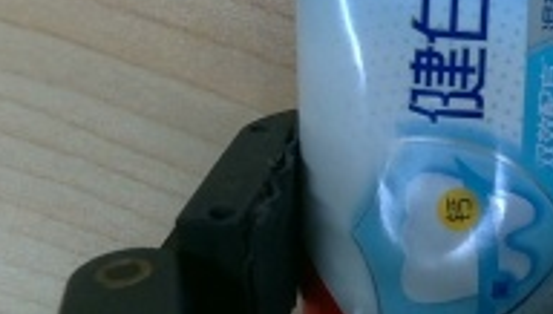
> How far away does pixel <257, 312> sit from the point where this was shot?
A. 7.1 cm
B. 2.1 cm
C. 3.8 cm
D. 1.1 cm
A.
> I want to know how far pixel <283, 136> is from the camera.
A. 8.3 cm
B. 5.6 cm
A.
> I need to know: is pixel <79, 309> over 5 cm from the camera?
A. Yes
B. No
A.
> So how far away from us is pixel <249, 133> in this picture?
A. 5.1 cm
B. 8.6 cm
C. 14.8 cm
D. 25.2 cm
B.
